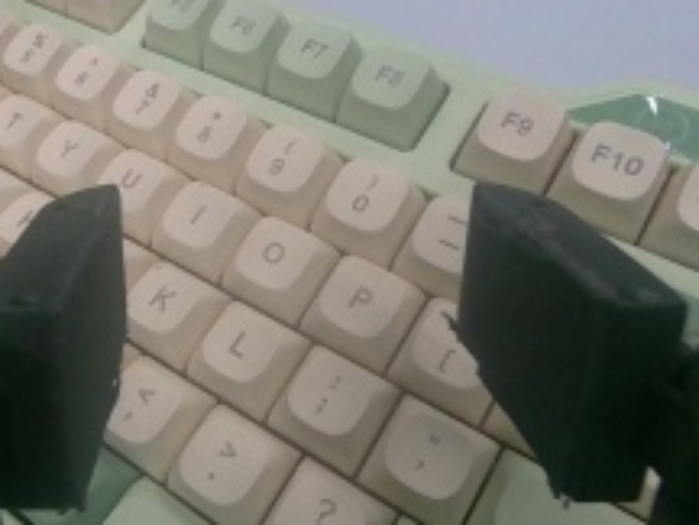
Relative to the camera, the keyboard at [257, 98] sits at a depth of 0.161m.
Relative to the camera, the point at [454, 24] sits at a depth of 0.214m.
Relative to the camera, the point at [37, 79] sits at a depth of 0.162m.
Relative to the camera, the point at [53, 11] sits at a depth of 0.180m.
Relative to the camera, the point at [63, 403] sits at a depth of 0.072m.
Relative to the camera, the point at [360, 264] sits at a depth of 0.135m.
